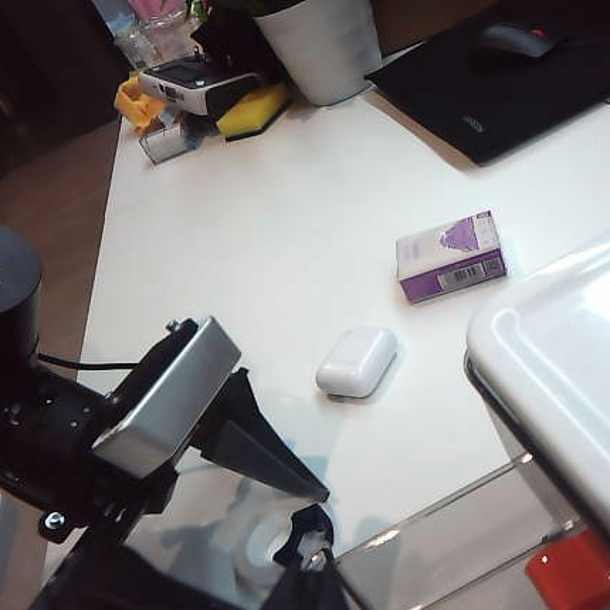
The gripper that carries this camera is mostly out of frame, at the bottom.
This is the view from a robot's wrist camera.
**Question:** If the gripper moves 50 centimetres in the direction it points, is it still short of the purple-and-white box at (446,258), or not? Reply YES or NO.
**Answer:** NO

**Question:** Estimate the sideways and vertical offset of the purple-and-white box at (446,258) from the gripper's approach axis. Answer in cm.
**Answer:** Right: 5.2 centimetres; down: 10.7 centimetres

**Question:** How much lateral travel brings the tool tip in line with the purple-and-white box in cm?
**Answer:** Right: 5.2 centimetres

